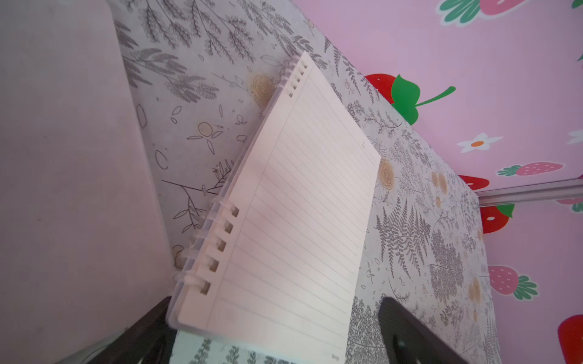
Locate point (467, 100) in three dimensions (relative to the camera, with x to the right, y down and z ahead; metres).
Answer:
(0.271, -0.123, 0.301)

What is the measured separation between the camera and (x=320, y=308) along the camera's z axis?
15.1cm

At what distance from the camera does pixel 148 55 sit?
11.6cm

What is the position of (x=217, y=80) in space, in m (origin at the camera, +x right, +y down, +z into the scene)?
(-0.045, -0.069, 0.139)

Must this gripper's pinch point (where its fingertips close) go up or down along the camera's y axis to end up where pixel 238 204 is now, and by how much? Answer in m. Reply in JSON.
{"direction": "up", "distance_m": 0.041}

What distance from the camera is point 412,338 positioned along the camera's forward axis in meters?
0.065

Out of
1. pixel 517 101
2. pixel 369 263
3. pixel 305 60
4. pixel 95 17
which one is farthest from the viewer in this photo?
pixel 517 101

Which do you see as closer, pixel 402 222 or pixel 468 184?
pixel 402 222

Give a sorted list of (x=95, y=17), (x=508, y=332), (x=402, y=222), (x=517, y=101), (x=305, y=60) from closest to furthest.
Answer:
(x=95, y=17) < (x=305, y=60) < (x=402, y=222) < (x=517, y=101) < (x=508, y=332)

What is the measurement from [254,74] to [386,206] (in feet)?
0.644

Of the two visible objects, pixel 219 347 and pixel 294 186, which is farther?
pixel 294 186

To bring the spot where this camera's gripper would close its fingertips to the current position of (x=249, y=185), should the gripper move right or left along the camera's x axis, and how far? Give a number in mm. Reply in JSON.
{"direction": "left", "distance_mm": 22}

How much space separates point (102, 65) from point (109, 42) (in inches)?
0.53

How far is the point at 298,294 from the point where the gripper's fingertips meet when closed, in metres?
0.048

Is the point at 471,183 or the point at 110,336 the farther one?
the point at 471,183

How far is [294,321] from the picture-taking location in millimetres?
134

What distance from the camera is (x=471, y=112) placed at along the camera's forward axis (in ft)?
1.052

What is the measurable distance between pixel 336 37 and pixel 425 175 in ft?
0.787

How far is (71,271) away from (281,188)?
0.110 metres

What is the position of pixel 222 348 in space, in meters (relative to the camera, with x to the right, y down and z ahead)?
(-0.035, 0.084, 0.114)

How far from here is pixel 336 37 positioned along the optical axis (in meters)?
0.235

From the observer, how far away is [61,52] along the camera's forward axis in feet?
0.311

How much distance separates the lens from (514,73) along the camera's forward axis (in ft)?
0.853

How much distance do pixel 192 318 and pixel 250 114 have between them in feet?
0.399

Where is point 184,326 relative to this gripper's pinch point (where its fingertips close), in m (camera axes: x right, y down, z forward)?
(-0.044, 0.006, -0.006)

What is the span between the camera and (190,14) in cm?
13.5

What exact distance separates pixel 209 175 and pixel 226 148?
2.0cm
